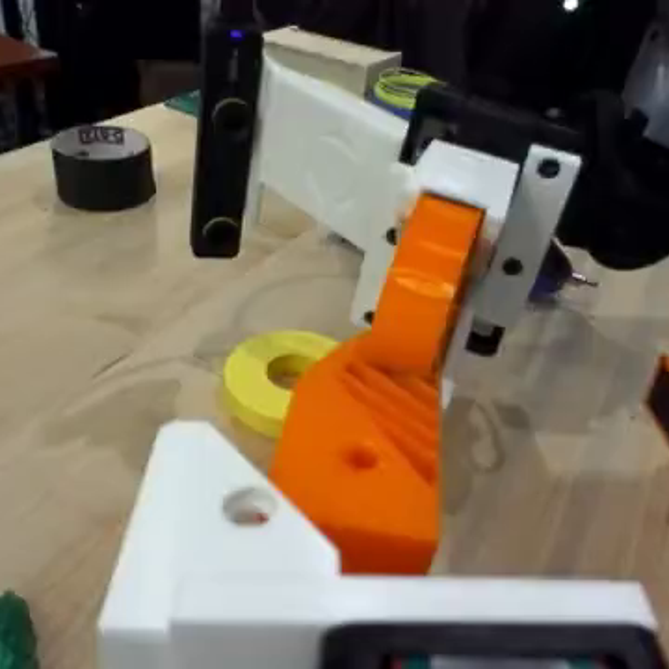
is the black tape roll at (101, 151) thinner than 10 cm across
Yes

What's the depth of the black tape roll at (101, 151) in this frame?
~59 cm

